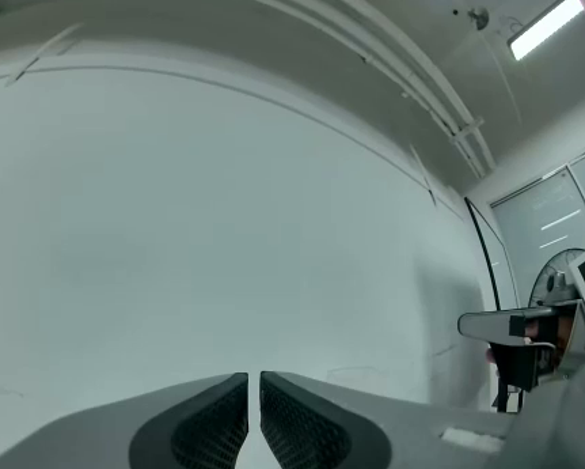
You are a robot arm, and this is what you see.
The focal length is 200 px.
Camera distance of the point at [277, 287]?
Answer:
499 millimeters.
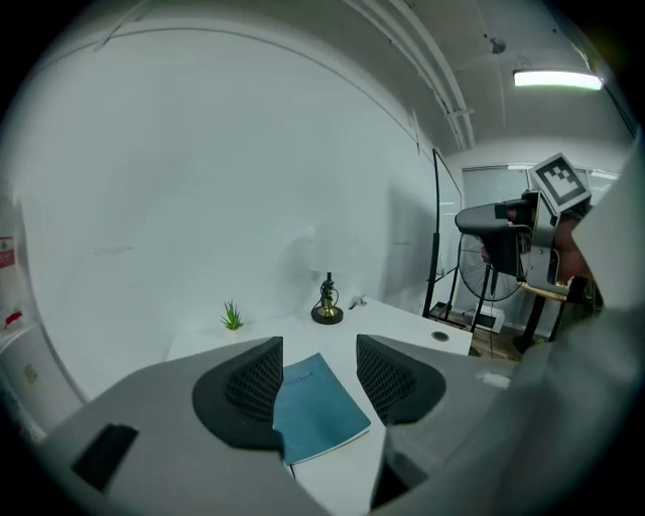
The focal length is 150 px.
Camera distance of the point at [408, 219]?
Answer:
1177 millimeters.
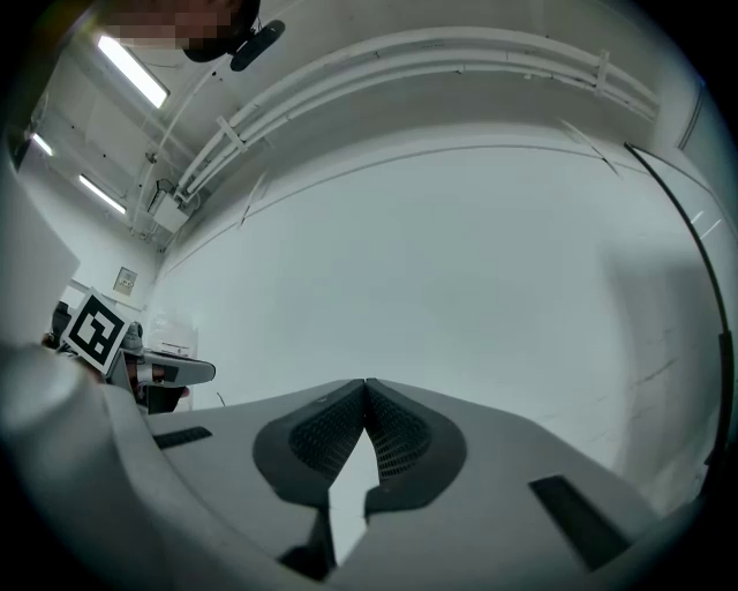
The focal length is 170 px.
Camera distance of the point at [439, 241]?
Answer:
523 millimeters.
